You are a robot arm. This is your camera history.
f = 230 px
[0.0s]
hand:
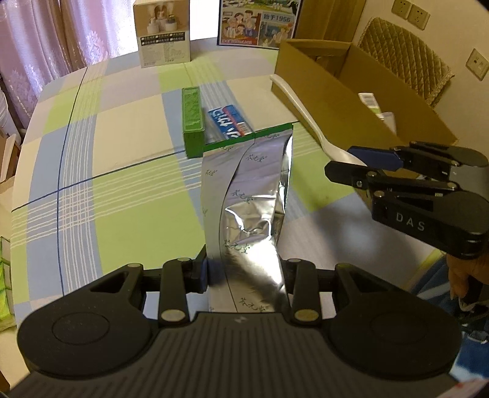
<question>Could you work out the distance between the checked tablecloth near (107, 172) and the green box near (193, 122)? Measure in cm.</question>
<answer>16.3</answer>
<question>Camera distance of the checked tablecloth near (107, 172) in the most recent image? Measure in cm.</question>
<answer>32.6</answer>
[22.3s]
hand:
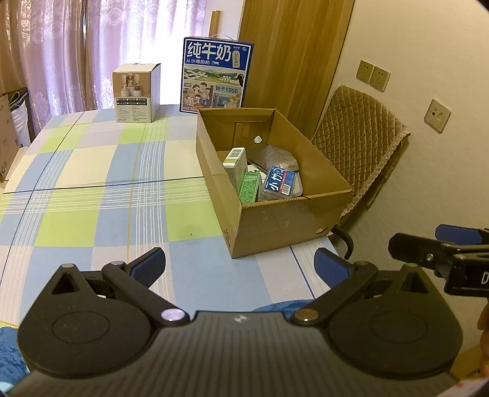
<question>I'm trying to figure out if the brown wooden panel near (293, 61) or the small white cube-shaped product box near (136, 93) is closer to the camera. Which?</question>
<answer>small white cube-shaped product box</answer>
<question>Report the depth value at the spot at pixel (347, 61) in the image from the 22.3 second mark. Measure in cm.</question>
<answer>83.9</answer>
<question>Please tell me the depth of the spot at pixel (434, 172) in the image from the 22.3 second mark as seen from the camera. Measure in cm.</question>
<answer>56.3</answer>
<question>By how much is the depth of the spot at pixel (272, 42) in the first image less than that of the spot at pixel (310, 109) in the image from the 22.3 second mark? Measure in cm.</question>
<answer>48.4</answer>
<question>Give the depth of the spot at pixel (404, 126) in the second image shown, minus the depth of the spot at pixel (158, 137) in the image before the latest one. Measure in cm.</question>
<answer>24.8</answer>
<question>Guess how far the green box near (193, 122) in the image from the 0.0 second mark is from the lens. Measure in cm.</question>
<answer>31.5</answer>
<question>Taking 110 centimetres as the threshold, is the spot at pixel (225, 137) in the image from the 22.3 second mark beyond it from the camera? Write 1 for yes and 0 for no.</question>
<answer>0</answer>
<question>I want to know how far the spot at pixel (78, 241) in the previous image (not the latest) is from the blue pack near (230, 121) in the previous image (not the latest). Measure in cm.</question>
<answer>30.1</answer>
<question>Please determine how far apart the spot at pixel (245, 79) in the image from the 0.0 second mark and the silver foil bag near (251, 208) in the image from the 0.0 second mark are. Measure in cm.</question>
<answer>46.4</answer>
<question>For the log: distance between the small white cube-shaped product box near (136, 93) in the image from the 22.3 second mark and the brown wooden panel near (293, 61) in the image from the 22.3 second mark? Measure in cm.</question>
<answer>65.1</answer>
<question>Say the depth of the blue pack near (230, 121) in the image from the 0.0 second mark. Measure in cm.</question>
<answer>35.9</answer>
